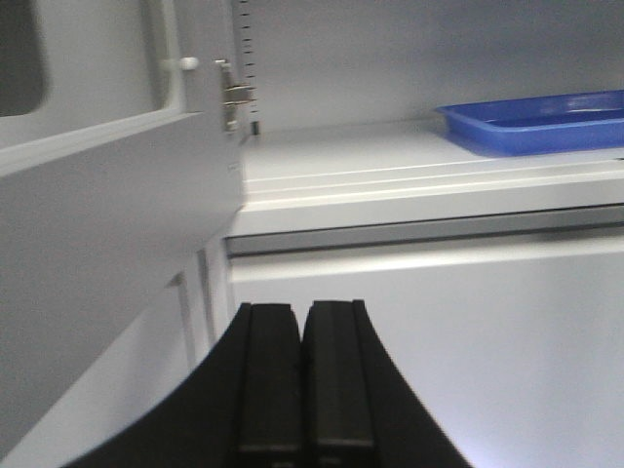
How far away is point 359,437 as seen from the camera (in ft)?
0.230

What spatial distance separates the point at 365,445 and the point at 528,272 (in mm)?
466

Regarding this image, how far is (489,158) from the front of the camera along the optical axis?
1.775 ft

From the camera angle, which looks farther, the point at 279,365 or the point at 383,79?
the point at 383,79

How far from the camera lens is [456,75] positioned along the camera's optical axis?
33.60 inches

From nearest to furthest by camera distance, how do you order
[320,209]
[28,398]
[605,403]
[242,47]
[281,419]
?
[281,419]
[28,398]
[320,209]
[605,403]
[242,47]

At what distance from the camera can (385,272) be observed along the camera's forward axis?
0.478 meters

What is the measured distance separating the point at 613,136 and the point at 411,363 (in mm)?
334

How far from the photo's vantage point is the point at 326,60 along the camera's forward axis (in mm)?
848

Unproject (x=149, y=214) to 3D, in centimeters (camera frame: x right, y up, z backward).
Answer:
(-7.9, -0.1, -25.3)

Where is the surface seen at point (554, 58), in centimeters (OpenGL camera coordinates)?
(43.9, 26.6, -84.2)

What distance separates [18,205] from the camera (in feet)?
0.500

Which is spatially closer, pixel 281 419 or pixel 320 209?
pixel 281 419

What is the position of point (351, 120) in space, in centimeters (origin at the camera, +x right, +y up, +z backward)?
(9.2, 16.8, -87.8)

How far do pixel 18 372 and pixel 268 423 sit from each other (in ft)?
0.365

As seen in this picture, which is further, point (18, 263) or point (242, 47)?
point (242, 47)

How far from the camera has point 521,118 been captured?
0.745 meters

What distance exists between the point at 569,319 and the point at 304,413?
1.640 ft

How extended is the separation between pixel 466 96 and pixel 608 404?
0.541 m

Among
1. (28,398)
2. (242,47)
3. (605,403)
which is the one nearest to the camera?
(28,398)

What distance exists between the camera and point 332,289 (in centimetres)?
48.5

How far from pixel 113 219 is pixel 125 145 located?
3.7 centimetres

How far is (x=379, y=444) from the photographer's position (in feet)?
0.225
